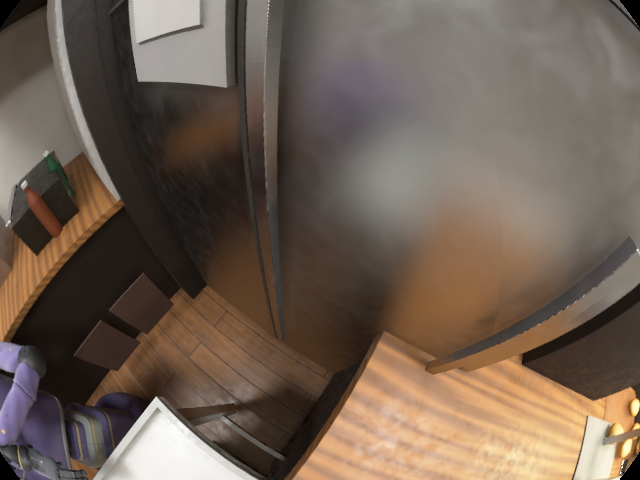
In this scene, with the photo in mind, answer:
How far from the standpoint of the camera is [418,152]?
214 mm

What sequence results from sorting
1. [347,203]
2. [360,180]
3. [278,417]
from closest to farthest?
[360,180] < [347,203] < [278,417]

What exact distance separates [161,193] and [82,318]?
861 millimetres

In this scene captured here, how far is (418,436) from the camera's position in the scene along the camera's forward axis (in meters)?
0.352

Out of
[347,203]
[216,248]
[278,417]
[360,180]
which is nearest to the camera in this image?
[360,180]

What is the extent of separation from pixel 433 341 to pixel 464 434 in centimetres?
28.9

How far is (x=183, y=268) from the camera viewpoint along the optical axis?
1.195 metres

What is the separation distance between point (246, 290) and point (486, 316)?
86.4cm

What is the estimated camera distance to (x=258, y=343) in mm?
1311

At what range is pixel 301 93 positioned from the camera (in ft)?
0.769

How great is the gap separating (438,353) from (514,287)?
300 millimetres

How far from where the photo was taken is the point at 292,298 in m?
0.682

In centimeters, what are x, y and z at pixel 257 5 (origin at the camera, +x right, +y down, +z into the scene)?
(-5.9, -22.3, 13.3)

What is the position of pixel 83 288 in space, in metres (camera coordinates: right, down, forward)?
(-1.162, 0.238, 0.691)

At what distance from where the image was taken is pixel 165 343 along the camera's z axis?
1.187 meters

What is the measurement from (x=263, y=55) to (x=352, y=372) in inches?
37.40

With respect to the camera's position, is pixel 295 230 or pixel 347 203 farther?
pixel 295 230

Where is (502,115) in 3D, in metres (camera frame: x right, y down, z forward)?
(0.162, -0.110, 0.138)

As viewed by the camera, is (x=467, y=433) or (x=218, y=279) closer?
(x=467, y=433)

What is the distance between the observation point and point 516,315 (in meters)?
0.260

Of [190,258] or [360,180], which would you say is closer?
[360,180]

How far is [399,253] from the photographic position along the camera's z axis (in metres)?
0.325

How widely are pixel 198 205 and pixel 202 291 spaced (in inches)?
42.14
